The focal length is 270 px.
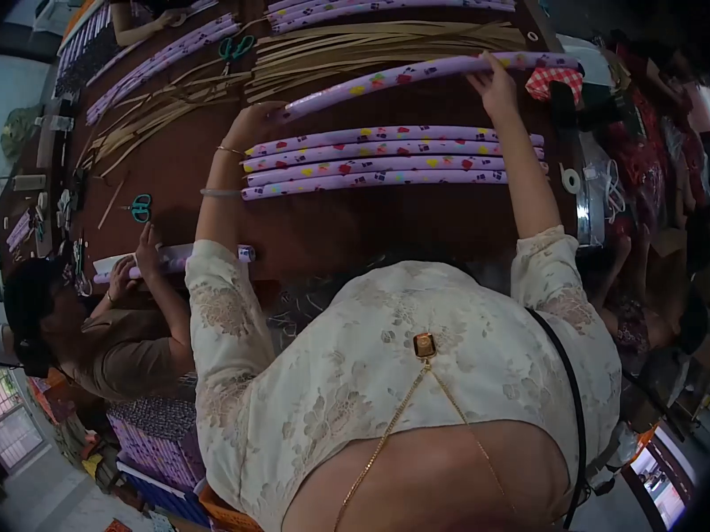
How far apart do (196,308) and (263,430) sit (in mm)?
187

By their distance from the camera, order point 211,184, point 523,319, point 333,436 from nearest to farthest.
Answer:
point 333,436, point 523,319, point 211,184

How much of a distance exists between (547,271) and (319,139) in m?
0.49

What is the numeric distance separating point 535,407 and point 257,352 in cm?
28.5

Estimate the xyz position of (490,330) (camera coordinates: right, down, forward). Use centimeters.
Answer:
(11.5, 5.3, 20.5)

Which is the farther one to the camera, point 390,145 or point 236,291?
point 390,145

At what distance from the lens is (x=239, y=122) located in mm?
365

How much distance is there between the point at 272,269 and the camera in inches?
24.45

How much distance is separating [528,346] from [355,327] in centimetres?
15.5

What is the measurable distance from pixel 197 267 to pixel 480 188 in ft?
2.08

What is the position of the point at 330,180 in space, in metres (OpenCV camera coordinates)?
(-0.049, -0.177, 0.544)

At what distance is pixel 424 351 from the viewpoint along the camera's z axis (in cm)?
22.1

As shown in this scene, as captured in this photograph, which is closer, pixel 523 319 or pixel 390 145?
pixel 523 319

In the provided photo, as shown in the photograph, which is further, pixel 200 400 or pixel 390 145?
pixel 390 145

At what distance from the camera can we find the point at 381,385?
0.20 meters

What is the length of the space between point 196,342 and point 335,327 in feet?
0.54

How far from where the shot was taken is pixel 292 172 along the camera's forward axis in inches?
21.55

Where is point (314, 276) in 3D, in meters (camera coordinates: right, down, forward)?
(-0.091, 0.023, 0.602)

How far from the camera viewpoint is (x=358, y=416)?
0.568 ft

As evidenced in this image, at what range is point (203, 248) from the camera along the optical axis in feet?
1.07

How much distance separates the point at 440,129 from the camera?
20.17 inches

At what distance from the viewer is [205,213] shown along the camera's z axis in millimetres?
351

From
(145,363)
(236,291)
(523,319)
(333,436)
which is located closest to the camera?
(333,436)
